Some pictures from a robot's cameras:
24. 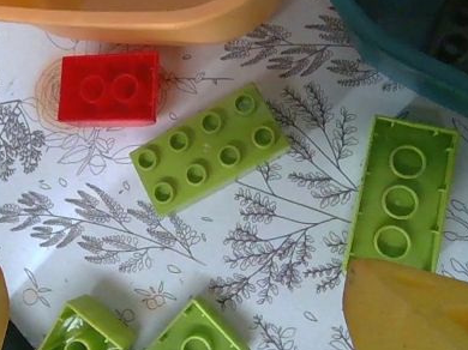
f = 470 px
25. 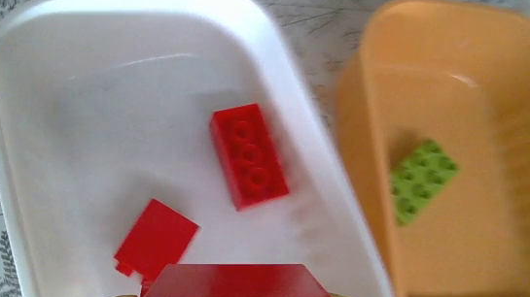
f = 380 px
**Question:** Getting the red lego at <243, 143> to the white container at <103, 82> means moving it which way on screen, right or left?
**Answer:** left

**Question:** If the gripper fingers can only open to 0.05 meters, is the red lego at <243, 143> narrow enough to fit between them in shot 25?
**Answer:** yes

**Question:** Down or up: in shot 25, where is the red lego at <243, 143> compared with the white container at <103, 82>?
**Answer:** down

